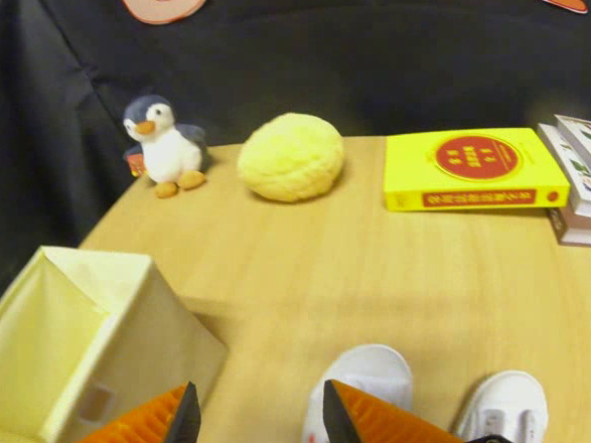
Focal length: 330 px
> Can you tell how far the yellow round cushion seen at (292, 157) is from the camera (inches)?
17.3 in.
> Nearer to camera: the point at (59, 305), or the plush penguin seen at (165, 144)?
The point at (59, 305).
> How far apart, point to point, are the point at (289, 69) and the pale yellow fabric storage box seen at (83, 340) (inches)?
27.1 in.
> how far is it the plush penguin seen at (165, 144) to the yellow book seen at (470, 170)
Report lengths in inches.
19.7 in.
> Which is the more distant of the point at (301, 176) and the round wooden table seen at (406, 279)?
The point at (301, 176).
> Kindly provide the distance between the yellow round cushion seen at (292, 157) and the round wooden table seen at (406, 279). Report lengths in inches.
9.1 in.
> How much more distant from the viewpoint is the point at (399, 315) than the point at (79, 394) (inches)?
7.1 in.
